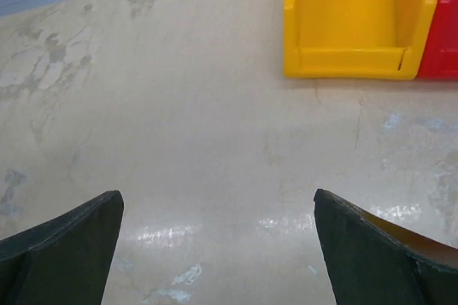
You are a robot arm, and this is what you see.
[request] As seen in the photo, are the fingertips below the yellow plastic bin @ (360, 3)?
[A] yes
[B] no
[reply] A
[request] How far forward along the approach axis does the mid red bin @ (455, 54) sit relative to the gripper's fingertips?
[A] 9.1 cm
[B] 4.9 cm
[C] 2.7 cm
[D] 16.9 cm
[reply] D
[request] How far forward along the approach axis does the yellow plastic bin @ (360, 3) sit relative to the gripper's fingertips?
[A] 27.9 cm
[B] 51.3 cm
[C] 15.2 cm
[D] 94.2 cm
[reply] A
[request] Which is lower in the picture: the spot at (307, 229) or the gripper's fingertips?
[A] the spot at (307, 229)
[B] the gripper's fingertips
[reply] A
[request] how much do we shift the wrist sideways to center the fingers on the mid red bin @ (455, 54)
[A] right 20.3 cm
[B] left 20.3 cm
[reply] A
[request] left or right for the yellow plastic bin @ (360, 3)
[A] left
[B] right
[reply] B
